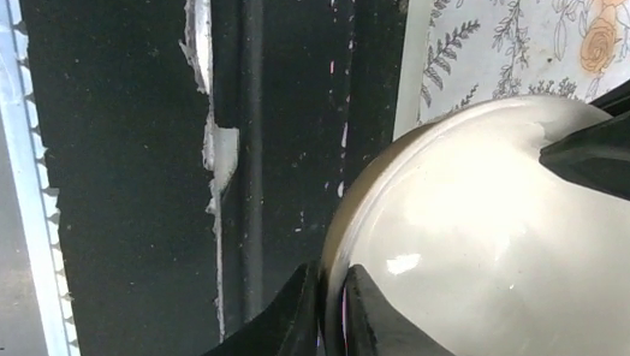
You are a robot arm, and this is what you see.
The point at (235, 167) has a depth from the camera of 21 centimeters.
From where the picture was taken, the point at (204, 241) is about 22 centimeters away.
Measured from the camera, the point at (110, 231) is 20 centimeters away.
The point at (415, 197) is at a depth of 17 centimeters.
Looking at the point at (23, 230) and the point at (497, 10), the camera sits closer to the point at (23, 230).
